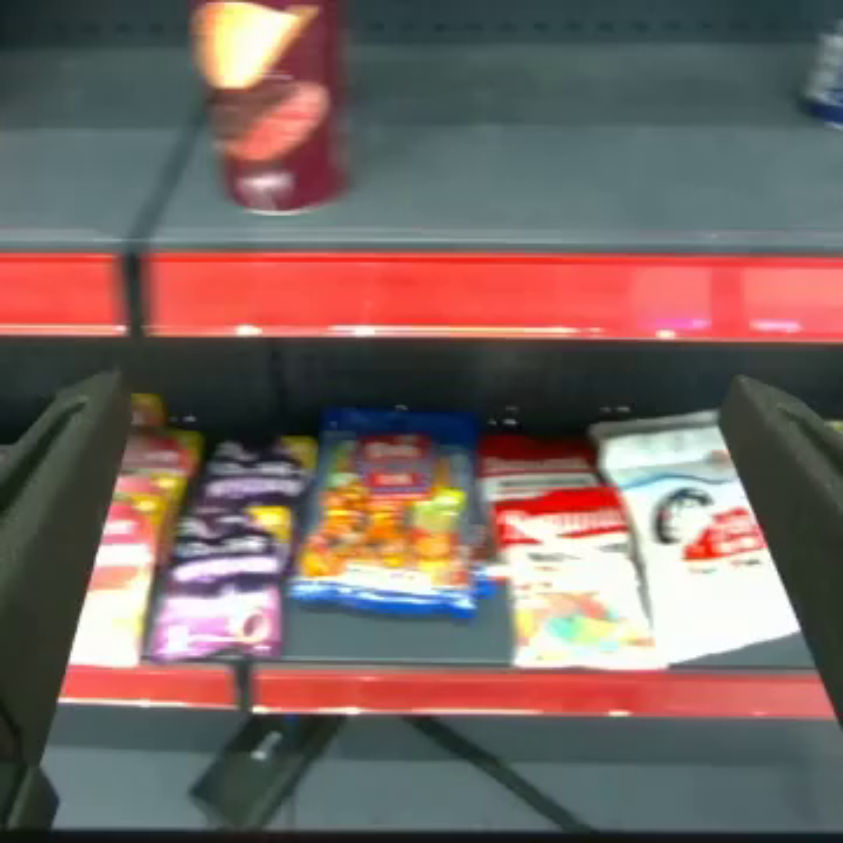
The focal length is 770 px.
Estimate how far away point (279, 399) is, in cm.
83.1
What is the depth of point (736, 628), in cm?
67.4
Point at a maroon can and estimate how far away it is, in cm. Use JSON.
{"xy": [268, 38], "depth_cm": 34.0}
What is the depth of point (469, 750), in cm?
100.0
